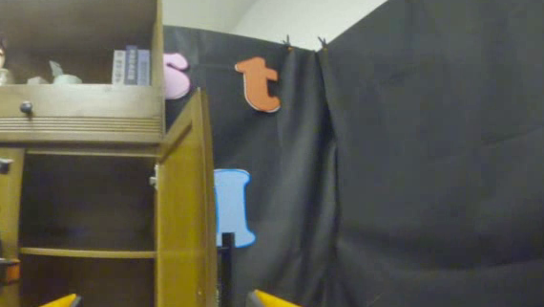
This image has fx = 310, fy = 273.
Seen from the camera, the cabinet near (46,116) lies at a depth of 17.6 in.
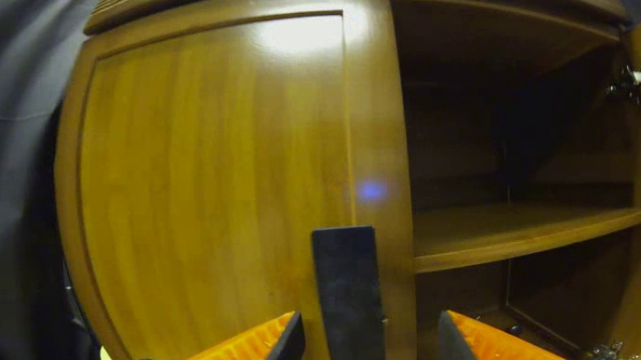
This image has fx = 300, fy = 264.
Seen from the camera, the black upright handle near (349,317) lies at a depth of 4.5 in.
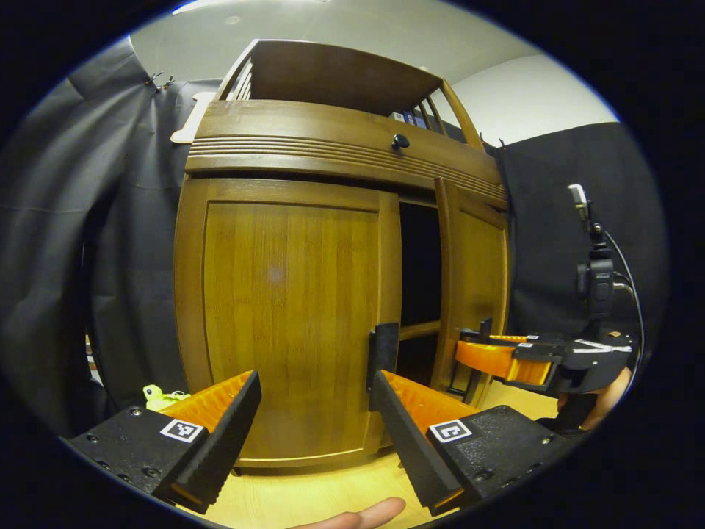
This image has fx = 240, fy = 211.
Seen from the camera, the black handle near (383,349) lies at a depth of 9.2 in.
